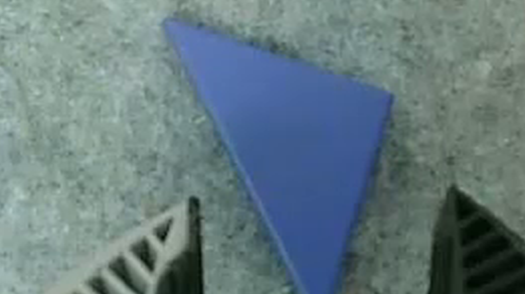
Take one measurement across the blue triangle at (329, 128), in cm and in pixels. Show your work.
Actual span ≈ 3.3 cm
Opposite edges: (241, 174), (391, 97)
Span in pixels = √((391 - 241)² + (174 - 97)²) = 169 px
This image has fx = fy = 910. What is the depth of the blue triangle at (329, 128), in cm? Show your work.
Distance = focal length · actual span / span in pixels = 910 · 3.3 / 169 = 17.8 cm
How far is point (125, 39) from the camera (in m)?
0.18
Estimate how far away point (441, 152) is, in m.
0.19
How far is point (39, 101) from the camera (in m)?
0.18
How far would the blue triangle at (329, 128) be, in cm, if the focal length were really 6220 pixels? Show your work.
Distance = focal length · actual span / span in pixels = 6220 · 3.3 / 169 = 121.5 cm
